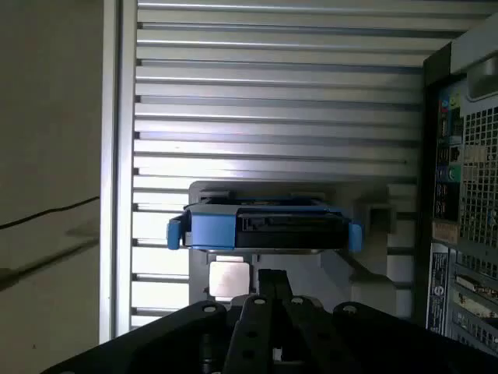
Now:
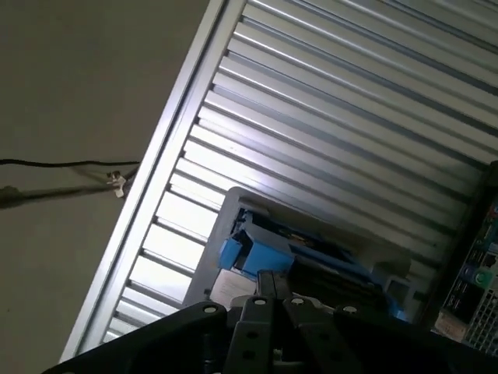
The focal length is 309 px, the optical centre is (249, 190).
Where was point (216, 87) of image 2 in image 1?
[142, 98]
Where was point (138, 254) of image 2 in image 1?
[132, 280]
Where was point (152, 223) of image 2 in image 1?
[132, 246]
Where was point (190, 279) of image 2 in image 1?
[187, 285]
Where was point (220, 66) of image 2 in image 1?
[137, 77]
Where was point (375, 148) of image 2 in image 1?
[311, 94]
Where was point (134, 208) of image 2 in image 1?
[110, 239]
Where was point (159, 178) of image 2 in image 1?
[124, 202]
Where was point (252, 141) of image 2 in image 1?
[194, 133]
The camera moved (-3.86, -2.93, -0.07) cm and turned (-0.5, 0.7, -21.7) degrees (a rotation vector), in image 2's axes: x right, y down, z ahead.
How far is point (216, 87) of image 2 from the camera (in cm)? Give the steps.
Match in image 1: (142, 98)
Lens distortion: small
With the camera's turn undone = (142, 98) rotated by (0.5, -0.7, 21.7) degrees = (180, 61)
Parallax in x = 180 - 216 = -36 px
Pixels from centre = 180 - 249 = -69 px
Depth = (focal length * move right - pixels from centre * move ahead) / parallax = (309 * (-3.86) - (-69) * (-0.07)) / (-36) = (-1192.74 - 4.83) / (-36) = -1197.57 / (-36) = 33.3 cm
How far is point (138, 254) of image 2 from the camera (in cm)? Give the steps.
Match in image 1: (132, 280)
Lens distortion: small
With the camera's turn undone = (132, 280) rotated by (0.5, -0.7, 21.7) degrees = (103, 227)
Parallax in x = 103 - 138 = -35 px
Pixels from centre = 103 - 249 = -146 px
Depth = (focal length * move right - pixels from centre * move ahead) / parallax = (309 * (-3.86) - (-146) * (-0.07)) / (-35) = (-1192.74 - 10.22) / (-35) = -1202.96 / (-35) = 34.4 cm
